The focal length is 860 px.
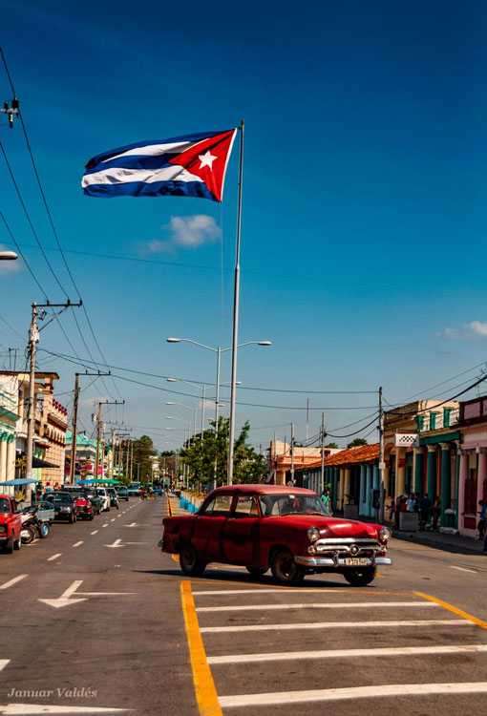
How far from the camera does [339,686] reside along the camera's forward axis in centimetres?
770

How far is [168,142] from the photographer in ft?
74.1

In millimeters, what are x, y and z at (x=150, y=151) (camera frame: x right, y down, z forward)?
(-2407, -5345, 22312)

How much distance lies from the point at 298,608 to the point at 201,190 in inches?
533

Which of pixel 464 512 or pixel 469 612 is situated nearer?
pixel 469 612

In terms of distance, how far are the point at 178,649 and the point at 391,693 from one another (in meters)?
2.80

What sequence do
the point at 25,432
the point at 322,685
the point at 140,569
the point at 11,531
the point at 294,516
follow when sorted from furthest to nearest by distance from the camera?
1. the point at 25,432
2. the point at 11,531
3. the point at 140,569
4. the point at 294,516
5. the point at 322,685

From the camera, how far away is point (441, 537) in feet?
129

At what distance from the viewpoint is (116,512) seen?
6391 cm

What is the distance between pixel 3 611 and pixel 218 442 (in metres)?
44.2

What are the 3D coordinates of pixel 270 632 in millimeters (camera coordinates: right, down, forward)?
(329, 3323, 10445)

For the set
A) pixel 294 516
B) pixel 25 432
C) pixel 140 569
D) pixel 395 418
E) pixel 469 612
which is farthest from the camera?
pixel 25 432

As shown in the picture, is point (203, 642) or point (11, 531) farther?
point (11, 531)

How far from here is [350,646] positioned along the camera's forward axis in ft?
31.3

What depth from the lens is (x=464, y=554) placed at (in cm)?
3020

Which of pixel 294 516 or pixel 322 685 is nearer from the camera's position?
pixel 322 685

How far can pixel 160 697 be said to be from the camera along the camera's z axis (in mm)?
7406

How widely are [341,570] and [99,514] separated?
4576cm

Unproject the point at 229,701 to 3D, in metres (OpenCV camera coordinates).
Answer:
(-0.12, 2.89, 7.27)

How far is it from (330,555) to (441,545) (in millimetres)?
22132

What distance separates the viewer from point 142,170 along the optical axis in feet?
73.1

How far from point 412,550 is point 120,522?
66.0 feet

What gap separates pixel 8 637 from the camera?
10250 millimetres
